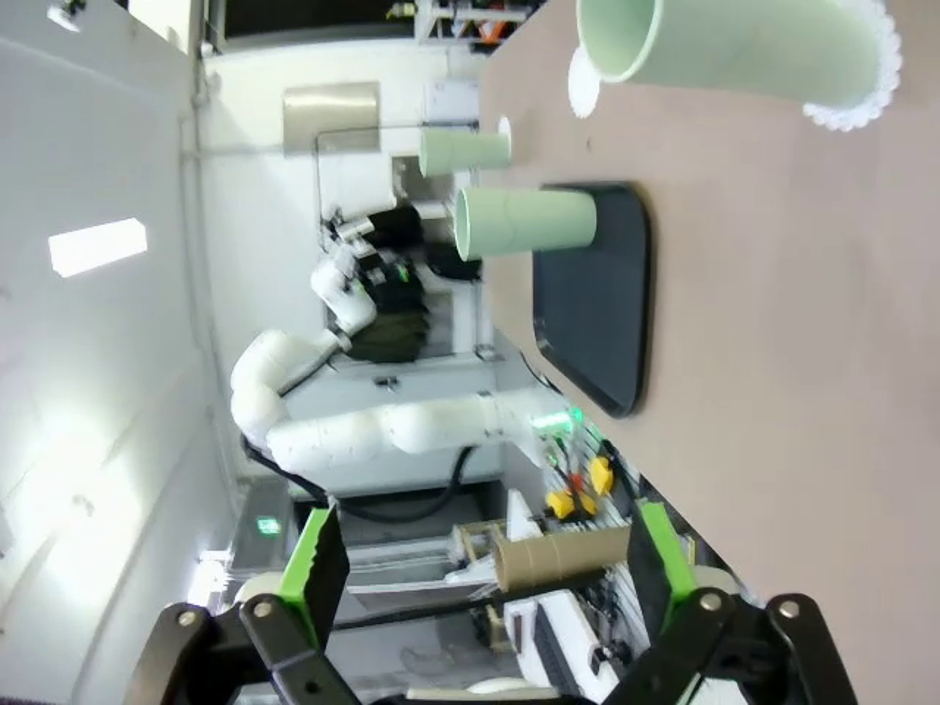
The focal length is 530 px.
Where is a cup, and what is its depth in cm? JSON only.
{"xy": [497, 221], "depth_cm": 56.8}
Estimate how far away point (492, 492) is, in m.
5.437
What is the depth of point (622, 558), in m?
0.853
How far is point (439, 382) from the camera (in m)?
4.613
